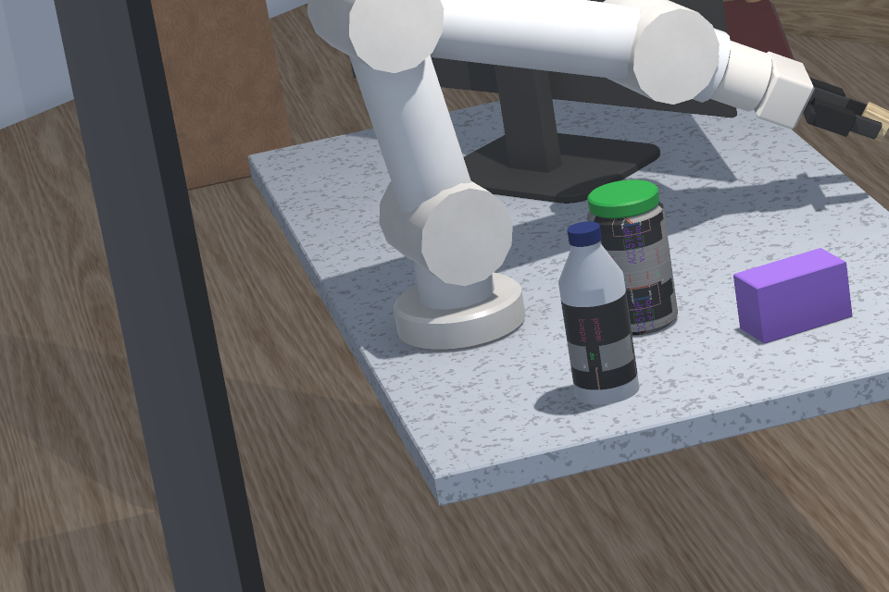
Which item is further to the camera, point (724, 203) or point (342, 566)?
point (342, 566)

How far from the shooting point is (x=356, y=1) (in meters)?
2.904

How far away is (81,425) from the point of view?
16.613 ft

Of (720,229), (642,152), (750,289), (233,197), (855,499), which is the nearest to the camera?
(750,289)

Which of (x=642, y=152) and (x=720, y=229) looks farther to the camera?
(x=642, y=152)

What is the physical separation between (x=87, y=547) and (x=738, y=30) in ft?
4.332

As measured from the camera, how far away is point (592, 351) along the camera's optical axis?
112.42 inches

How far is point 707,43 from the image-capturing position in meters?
3.138

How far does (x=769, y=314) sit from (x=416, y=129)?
38.0cm

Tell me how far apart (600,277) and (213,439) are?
391 mm

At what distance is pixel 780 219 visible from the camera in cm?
325.0

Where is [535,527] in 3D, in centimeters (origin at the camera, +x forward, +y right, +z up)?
(444.8, 13.0, -33.1)

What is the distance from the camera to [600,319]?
111.94 inches

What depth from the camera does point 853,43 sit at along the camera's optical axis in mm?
6323

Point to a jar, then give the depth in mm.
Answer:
[637, 249], 2978 mm

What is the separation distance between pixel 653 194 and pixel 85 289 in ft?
9.221

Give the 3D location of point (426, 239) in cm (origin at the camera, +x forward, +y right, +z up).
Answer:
(300.3, -1.7, 5.5)

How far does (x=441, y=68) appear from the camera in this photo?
3552 mm

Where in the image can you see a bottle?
(596, 320)
